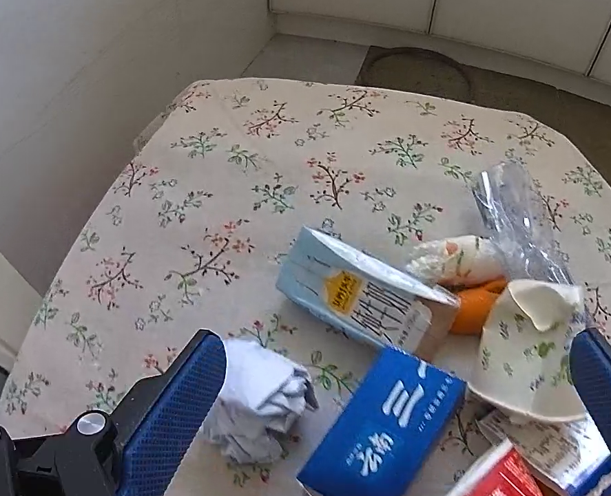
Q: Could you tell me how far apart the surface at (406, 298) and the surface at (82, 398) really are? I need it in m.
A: Going straight from the surface at (406, 298) to the surface at (82, 398) covers 0.253 m.
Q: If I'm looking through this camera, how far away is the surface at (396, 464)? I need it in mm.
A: Along the camera's viewing axis, the surface at (396, 464) is 214 mm out.
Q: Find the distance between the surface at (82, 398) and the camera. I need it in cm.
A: The surface at (82, 398) sits 27.7 cm from the camera.
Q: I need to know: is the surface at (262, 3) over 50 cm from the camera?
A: yes
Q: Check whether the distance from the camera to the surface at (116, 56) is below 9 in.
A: no
